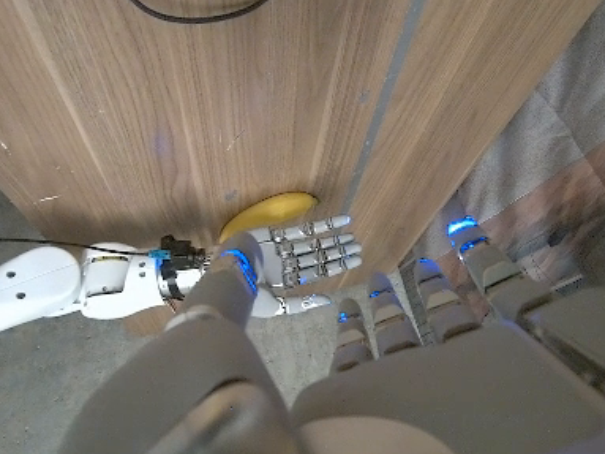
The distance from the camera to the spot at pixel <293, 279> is 0.53 m.
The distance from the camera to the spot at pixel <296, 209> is 0.57 m.
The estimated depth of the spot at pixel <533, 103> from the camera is 0.58 m.
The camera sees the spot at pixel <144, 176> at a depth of 0.46 m.
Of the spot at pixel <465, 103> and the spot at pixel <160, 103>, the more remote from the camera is the spot at pixel <465, 103>.
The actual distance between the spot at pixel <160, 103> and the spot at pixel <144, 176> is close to 0.11 m.
